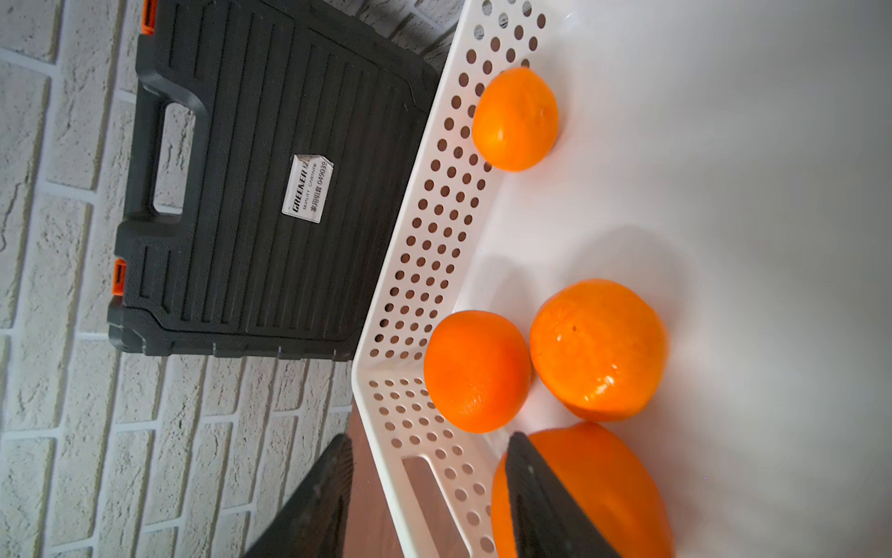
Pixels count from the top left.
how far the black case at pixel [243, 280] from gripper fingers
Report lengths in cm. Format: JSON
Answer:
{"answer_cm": 31.1}
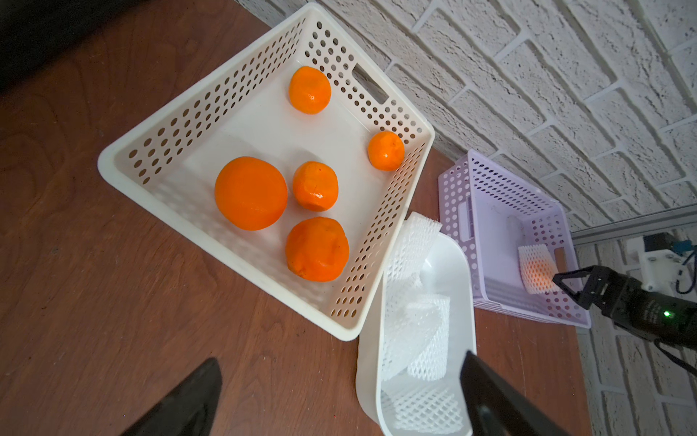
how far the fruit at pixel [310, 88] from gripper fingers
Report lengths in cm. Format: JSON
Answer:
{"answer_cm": 34.4}
